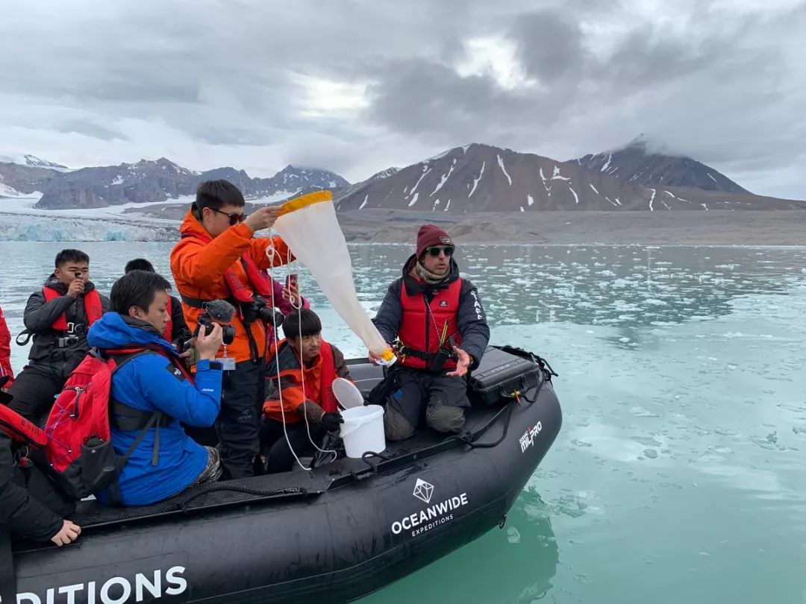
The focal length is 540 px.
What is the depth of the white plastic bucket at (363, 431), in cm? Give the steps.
Opposite edges: (360, 405), (360, 458)
True span: about 26.8 cm
Span in pixels = 458 - 405 = 53 px
Depth = focal length * true span / span in pixels = 540 * 26.8 / 53 = 273.1 cm
